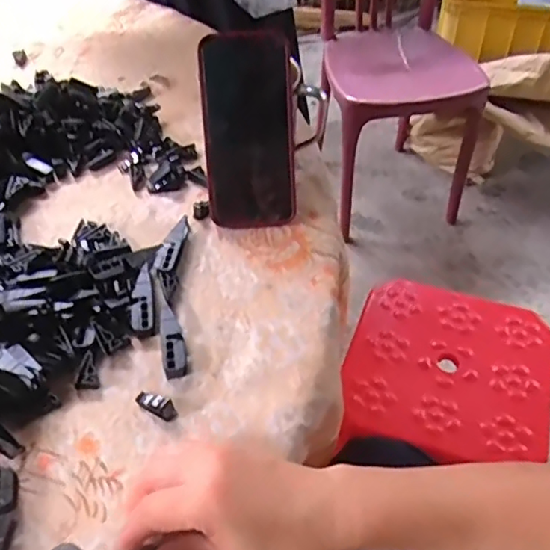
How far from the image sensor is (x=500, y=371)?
76.0 cm

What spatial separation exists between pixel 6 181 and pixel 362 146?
1.257 meters

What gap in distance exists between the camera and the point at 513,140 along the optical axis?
141.9 cm

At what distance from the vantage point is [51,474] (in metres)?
0.361

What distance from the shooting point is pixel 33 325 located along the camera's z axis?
42.0cm

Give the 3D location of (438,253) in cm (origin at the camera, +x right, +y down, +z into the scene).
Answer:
(41.7, -5.4, 143.8)

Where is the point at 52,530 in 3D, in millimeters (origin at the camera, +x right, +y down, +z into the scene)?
(-134, 154, 339)

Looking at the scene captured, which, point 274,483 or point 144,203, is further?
point 144,203

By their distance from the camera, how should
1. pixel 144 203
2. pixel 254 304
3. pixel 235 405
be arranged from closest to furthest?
pixel 235 405 < pixel 254 304 < pixel 144 203

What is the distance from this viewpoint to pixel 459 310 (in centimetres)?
81.7

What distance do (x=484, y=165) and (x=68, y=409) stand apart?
1.375m

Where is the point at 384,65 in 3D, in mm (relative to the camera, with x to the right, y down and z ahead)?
(246, -471, 1266)

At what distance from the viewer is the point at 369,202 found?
1.512m

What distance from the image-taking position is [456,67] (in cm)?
119.8

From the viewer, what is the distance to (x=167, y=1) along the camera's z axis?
2.565 feet

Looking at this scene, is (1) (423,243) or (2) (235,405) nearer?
(2) (235,405)

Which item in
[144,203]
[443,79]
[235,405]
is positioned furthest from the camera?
[443,79]

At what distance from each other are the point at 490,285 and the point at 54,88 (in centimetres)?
112.2

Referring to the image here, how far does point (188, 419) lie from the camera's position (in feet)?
1.263

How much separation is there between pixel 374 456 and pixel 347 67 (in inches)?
35.97

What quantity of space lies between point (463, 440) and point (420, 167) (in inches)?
41.41

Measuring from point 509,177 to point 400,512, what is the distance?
4.462 feet

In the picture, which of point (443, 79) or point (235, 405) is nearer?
point (235, 405)
